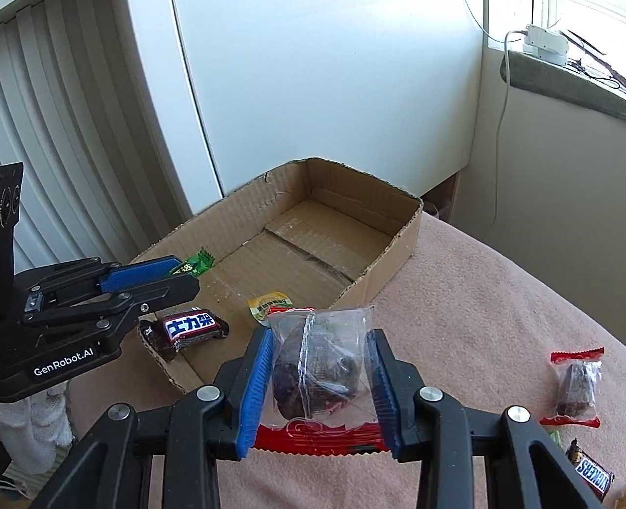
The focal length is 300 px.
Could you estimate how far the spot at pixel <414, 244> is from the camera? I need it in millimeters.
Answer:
Relative to the camera, the spot at pixel <414, 244> sits at a depth of 291 mm.
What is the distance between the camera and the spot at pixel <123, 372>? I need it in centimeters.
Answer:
From the lens, the spot at pixel <123, 372> is about 23.5 cm away.
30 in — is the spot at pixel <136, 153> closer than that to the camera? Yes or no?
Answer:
Yes
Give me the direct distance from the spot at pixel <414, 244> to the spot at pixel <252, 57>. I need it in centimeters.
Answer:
The distance separating the spot at pixel <414, 244> and the spot at pixel <252, 57> is roughly 24.8 cm.
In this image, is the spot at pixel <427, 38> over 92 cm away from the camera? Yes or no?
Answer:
No
